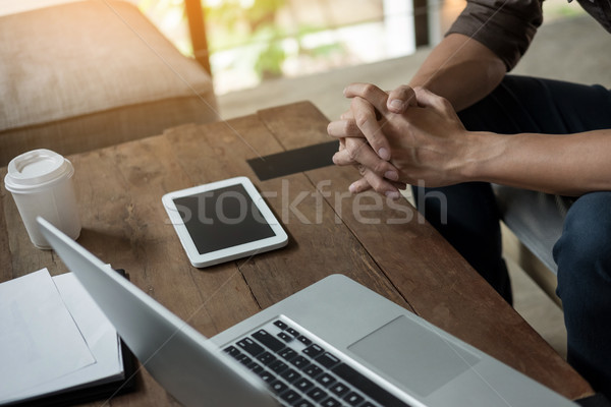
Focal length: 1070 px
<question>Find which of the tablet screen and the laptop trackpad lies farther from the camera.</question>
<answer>the tablet screen</answer>
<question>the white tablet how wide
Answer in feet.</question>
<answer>approximately 0.4 feet</answer>
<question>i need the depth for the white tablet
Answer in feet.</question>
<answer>approximately 4.3 feet</answer>
